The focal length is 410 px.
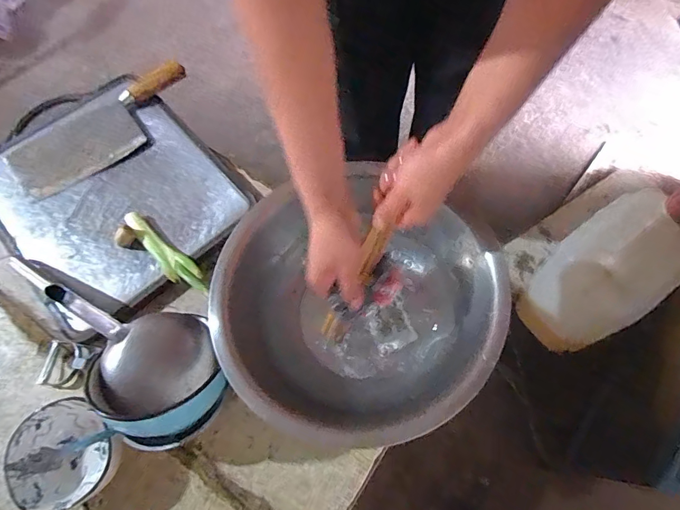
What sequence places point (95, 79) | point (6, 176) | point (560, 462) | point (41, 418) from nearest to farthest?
point (41, 418) < point (6, 176) < point (560, 462) < point (95, 79)

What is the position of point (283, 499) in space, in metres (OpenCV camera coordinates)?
(-0.061, 0.274, 0.469)

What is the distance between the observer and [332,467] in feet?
1.566

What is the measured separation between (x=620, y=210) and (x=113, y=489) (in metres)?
0.882

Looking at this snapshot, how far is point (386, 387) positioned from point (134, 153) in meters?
0.518

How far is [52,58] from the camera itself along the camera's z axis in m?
1.465

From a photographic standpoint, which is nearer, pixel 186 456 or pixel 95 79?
pixel 186 456

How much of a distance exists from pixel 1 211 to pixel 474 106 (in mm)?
660

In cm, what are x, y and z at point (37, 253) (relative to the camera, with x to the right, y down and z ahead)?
(-41.4, -0.3, 60.7)

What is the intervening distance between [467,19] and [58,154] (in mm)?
618

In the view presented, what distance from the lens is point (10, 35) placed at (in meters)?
1.529

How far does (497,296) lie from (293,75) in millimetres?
298

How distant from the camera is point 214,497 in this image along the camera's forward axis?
1.572ft

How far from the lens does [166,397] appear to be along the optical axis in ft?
1.472

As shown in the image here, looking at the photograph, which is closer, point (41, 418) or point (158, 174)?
point (41, 418)

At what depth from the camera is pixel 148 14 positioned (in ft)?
5.249

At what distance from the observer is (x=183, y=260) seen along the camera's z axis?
576mm

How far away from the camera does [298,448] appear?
0.485 m

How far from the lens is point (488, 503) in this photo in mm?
859

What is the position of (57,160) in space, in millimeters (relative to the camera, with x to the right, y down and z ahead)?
(-422, -143, 659)

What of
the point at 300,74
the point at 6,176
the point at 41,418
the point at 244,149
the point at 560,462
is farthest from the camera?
the point at 244,149

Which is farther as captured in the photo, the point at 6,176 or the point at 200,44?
the point at 200,44

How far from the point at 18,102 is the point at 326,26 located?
1.398 metres
